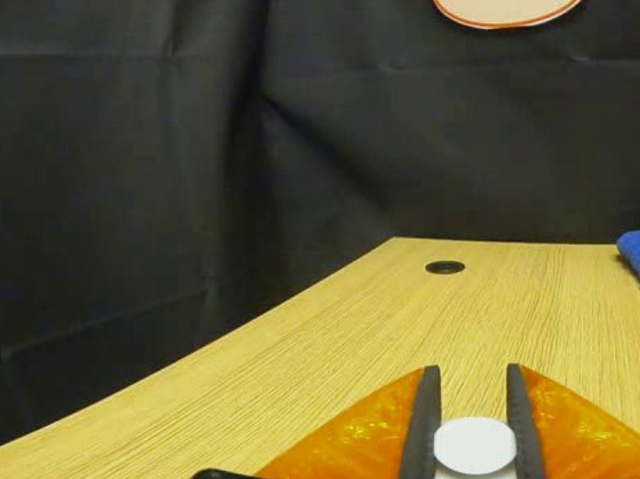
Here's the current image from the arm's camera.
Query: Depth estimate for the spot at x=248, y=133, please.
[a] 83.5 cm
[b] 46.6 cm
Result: [a]
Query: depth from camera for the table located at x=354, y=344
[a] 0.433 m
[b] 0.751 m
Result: [a]
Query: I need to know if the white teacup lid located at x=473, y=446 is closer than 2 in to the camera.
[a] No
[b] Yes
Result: [a]
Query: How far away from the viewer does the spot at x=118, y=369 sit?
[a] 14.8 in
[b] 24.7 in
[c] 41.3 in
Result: [b]
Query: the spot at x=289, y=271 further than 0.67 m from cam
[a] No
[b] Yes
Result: [b]
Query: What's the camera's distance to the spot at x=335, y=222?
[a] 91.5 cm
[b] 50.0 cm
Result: [a]
